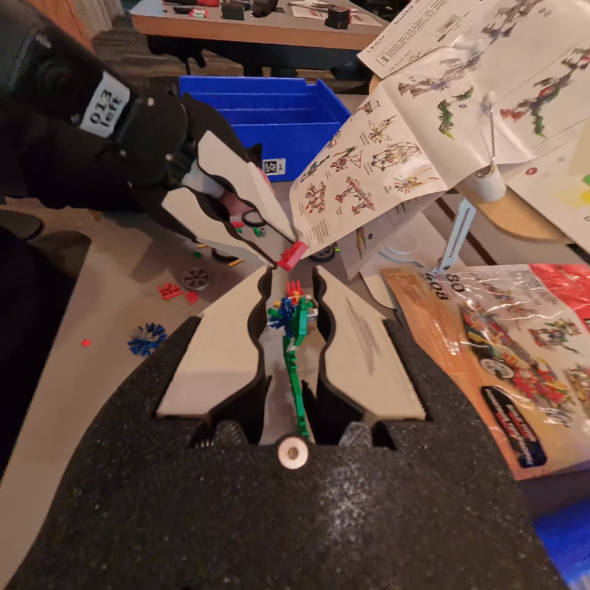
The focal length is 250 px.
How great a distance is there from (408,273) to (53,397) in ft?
1.41

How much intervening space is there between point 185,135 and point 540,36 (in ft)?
1.02

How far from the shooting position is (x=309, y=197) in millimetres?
285

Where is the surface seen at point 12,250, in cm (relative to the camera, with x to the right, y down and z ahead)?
(-34.2, -5.4, 29.9)

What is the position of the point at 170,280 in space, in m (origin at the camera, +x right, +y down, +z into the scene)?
(-0.164, -0.019, 0.325)

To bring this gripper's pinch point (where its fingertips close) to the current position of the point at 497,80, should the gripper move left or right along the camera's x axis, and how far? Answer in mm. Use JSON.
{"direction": "right", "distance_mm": 184}

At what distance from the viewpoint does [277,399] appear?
253 millimetres

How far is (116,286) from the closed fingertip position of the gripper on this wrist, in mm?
277

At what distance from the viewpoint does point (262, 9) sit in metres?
0.70

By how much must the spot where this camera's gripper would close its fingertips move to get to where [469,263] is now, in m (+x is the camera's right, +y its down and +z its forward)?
(0.274, -0.035, 0.236)

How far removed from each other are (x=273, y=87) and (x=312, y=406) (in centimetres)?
60.4

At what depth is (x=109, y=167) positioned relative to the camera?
1.066ft

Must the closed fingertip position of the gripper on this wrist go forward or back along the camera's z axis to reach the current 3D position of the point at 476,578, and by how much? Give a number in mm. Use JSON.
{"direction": "back", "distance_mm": 115}

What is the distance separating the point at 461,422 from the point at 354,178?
243mm

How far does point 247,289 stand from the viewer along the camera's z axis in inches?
4.36

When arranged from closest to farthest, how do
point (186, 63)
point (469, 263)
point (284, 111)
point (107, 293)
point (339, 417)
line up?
point (339, 417), point (107, 293), point (469, 263), point (284, 111), point (186, 63)

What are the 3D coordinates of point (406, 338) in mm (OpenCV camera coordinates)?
(39, 15, 86)

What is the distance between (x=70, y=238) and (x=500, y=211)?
0.65 metres

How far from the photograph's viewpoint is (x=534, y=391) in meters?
0.27

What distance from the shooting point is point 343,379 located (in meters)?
0.07

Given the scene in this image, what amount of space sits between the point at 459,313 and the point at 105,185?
50.5cm

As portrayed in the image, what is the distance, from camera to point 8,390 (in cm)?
26.9

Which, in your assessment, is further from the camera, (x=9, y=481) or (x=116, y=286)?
(x=116, y=286)

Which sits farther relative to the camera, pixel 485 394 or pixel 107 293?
pixel 107 293

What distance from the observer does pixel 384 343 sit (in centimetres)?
8.4

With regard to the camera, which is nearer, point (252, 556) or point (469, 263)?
point (252, 556)

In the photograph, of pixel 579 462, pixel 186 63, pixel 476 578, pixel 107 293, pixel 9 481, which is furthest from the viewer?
pixel 186 63
